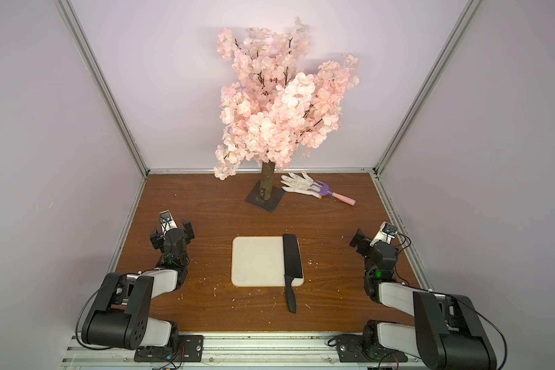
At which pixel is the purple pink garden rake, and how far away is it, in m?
(325, 190), 1.136 m
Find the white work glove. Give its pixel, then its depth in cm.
(291, 181), 118.7 cm
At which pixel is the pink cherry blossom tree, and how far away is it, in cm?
(272, 110), 61.7 cm
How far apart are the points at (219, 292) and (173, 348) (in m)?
0.226
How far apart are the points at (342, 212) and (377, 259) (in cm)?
40.1
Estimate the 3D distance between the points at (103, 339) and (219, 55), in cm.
73.7
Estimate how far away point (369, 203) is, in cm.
111.3
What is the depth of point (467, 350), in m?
0.411
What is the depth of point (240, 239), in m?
0.991
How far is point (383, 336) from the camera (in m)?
0.623
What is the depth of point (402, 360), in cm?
72.3
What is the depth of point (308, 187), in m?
1.162
